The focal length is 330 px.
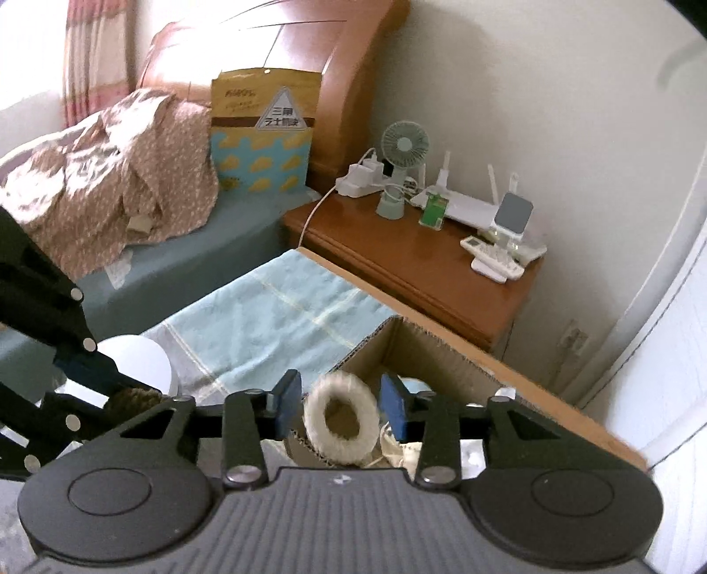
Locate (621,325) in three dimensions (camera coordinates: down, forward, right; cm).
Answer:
(5.3, 60.9, 70.1)

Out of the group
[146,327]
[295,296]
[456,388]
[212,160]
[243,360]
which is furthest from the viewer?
[212,160]

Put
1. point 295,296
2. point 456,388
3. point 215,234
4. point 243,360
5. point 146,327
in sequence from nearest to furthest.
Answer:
point 456,388
point 243,360
point 295,296
point 146,327
point 215,234

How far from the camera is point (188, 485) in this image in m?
0.048

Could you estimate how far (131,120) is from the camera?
0.638m

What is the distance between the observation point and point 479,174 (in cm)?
72.5

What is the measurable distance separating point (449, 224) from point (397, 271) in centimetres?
24.8

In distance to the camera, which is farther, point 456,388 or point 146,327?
point 146,327

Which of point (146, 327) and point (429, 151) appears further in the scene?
point (429, 151)

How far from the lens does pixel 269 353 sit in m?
0.317

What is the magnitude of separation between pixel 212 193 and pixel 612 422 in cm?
100.8

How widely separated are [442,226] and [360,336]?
0.438 meters

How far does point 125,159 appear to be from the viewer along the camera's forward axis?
1.823 feet

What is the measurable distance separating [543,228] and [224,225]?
0.731m

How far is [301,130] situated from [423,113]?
0.320 m

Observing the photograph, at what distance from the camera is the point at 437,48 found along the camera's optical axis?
60.9 cm

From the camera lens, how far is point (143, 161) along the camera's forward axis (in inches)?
22.55

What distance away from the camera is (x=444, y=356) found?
255 millimetres

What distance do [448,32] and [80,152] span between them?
104.1 centimetres

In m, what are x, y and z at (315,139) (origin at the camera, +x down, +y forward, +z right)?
(-0.402, 0.729, -0.069)

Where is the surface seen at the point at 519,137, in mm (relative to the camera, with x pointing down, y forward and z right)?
(-386, 614, 406)

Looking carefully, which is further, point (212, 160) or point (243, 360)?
point (212, 160)

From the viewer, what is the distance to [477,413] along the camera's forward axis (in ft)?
0.296
